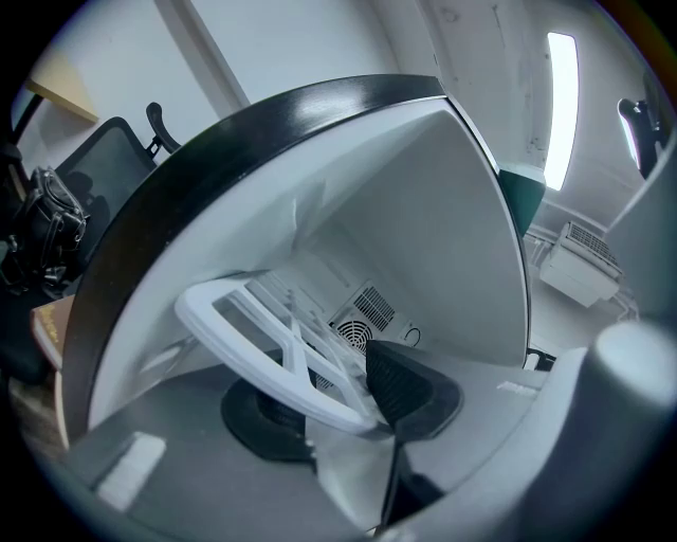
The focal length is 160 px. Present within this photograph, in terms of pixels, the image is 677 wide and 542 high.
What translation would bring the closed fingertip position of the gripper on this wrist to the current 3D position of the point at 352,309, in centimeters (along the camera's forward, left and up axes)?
(15.0, -1.3, -1.8)

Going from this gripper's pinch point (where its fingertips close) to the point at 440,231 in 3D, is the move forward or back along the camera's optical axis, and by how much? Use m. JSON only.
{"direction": "forward", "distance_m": 0.028}

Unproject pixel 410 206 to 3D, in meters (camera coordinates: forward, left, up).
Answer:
(0.143, -0.069, 0.058)

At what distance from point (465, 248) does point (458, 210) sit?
0.133 ft

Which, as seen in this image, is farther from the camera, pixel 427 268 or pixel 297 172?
pixel 427 268

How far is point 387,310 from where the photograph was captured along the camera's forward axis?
28.5 centimetres

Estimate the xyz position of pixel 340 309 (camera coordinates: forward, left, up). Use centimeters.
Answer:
(25.3, 0.0, -6.9)

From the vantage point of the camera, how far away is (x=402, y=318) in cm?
29.7

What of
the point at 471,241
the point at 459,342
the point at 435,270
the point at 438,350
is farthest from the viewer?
the point at 438,350

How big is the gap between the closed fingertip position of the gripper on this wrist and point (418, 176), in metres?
0.140

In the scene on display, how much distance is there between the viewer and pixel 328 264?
0.814ft

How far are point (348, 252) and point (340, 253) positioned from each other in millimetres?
15

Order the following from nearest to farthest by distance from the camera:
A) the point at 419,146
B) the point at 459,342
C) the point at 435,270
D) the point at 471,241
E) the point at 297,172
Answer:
the point at 297,172 < the point at 419,146 < the point at 471,241 < the point at 435,270 < the point at 459,342

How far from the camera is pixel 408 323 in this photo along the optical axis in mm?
302

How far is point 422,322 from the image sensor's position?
30.3cm

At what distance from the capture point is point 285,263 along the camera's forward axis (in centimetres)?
22.7

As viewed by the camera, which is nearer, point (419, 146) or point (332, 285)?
point (419, 146)

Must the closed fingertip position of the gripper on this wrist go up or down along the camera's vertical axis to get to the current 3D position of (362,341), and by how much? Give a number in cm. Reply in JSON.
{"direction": "down", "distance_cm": 7.8}

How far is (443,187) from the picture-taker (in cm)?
10.5

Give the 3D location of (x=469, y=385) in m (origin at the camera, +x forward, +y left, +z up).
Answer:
(0.191, -0.221, -0.204)

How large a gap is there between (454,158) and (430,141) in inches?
0.81

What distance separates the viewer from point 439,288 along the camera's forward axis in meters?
0.198

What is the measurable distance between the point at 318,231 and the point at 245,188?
0.217 metres

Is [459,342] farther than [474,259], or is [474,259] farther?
[459,342]

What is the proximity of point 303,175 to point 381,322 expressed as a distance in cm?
28.8

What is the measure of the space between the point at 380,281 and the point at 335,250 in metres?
0.097

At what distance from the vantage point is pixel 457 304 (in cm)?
18.8
